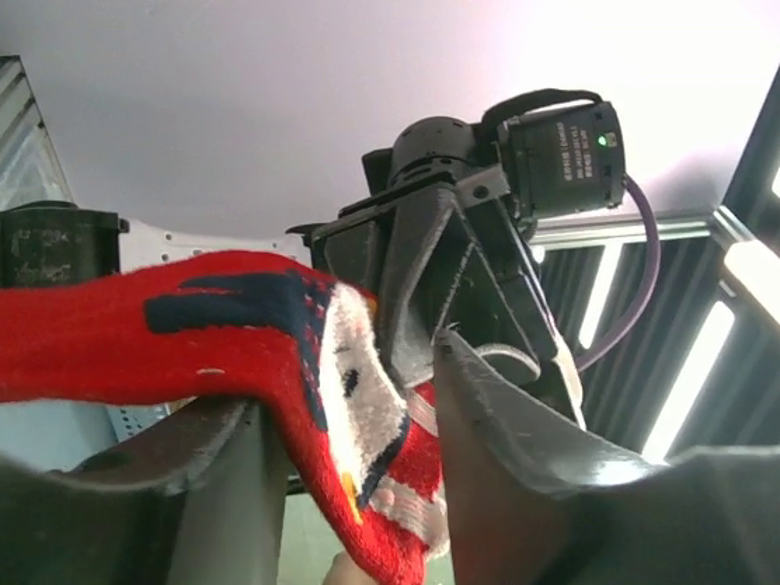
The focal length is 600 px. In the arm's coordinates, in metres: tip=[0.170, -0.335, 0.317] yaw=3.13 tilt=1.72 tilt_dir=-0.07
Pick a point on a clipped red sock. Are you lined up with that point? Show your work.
Clipped red sock: pixel (233, 321)
Where the gripper would land if lowered straight down: (326, 344)
Gap right in the picture ≈ 0.006 m, ignoring height (the point only appears left of the landing spot because of the viewpoint)
Gap up in the picture ≈ -0.025 m, ignoring height (the point only appears above the landing spot because of the viewpoint)
Picture right, in the arm's axes = (cos(yaw), sin(yaw)) = (cos(3.13), sin(3.13)) = (-1.000, 0.012)
Picture up, in the arm's axes = (-sin(yaw), cos(yaw)) = (-0.012, -1.000)
Move = gap right * picture right + gap up * picture up = 0.006 * (-1.000, 0.012) + (-0.025) * (-0.012, -1.000) = (-0.006, 0.025) m
Goal = tip + move = (0.170, -0.335) + (-0.006, 0.025) = (0.164, -0.310) m
Distance to move = sqrt((-0.006)^2 + 0.025^2) = 0.026 m
Lined up (within 0.02 m)? 0.026 >= 0.02, so no
